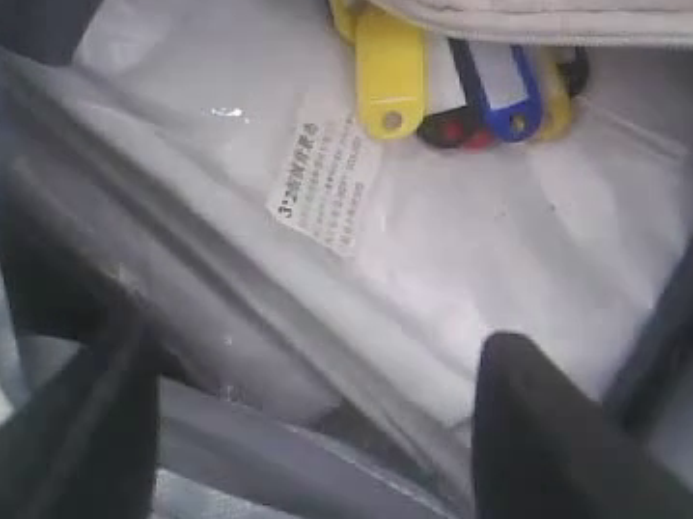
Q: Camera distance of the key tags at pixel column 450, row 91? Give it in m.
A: 0.290
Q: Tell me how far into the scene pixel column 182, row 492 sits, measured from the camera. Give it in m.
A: 0.156
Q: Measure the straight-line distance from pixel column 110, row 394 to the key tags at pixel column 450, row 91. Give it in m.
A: 0.212
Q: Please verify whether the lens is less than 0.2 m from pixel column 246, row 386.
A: no
